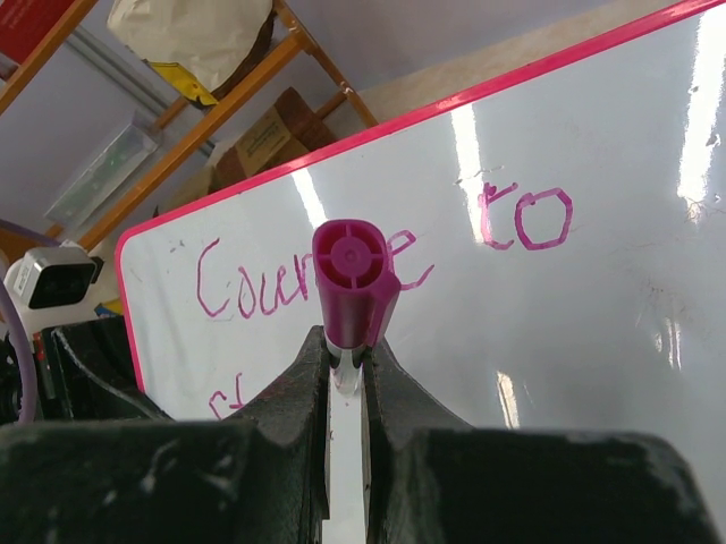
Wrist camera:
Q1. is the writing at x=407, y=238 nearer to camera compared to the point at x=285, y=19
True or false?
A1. true

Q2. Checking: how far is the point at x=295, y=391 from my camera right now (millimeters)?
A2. It's about 93 mm away.

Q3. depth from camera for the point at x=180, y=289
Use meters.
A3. 0.284 m.

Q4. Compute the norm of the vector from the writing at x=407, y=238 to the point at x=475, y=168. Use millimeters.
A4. Around 42 mm, point to point.

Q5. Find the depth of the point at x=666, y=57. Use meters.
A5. Around 0.145 m.

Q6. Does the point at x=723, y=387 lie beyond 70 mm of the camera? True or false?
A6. true

